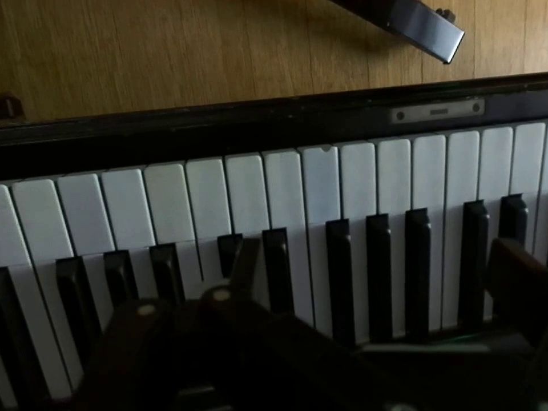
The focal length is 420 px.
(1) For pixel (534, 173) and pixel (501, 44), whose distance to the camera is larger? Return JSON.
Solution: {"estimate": "pixel (501, 44)"}
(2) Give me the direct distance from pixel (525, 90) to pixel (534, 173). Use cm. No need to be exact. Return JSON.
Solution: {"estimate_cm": 6}
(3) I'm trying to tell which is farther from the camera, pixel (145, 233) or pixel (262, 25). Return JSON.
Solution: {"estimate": "pixel (262, 25)"}
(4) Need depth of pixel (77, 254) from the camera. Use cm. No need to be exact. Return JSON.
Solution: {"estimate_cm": 25}
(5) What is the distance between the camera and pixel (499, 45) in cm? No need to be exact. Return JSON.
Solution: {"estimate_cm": 94}
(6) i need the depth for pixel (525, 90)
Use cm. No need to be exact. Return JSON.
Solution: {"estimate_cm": 28}
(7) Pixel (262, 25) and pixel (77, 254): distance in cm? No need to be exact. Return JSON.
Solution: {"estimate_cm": 78}
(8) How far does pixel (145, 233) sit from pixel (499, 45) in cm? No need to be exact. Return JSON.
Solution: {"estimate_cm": 99}
